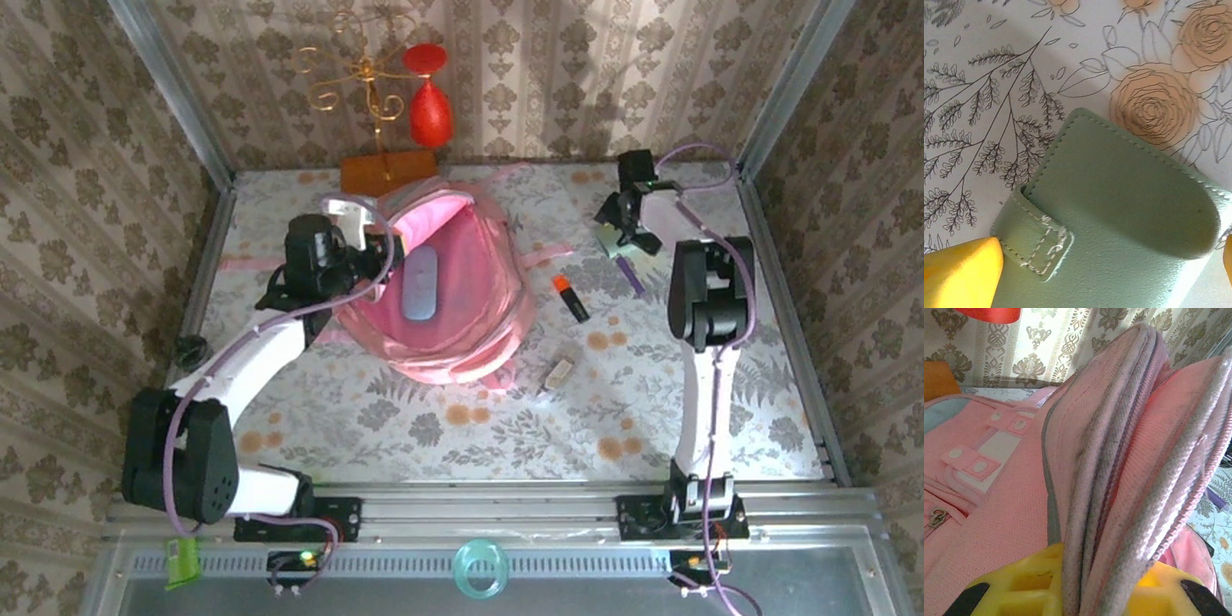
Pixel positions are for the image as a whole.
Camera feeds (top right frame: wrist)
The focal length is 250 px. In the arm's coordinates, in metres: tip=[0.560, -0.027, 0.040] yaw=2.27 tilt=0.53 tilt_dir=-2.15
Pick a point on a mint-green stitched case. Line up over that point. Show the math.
Mint-green stitched case: at (1120, 218)
Where the gripper would land: (1113, 249)
Gap right in the picture ≈ 0.003 m
Gap up in the picture ≈ 0.012 m
Picture right, in the arm's axes = (cos(yaw), sin(yaw)) = (cos(2.27), sin(2.27)) = (-0.644, 0.765)
Picture up, in the arm's axes = (-sin(yaw), cos(yaw)) = (-0.765, -0.644)
Move = gap right × picture right + gap up × picture up = 0.003 × (-0.644, 0.765) + 0.012 × (-0.765, -0.644) = (-0.011, -0.005) m
New position = tip + move = (0.560, -0.027) + (-0.011, -0.005) = (0.549, -0.032) m
Distance to move = √((-0.011)² + (-0.005)²) = 0.012 m
Lined up before moving (within 0.02 m)? 0.012 < 0.02, so yes
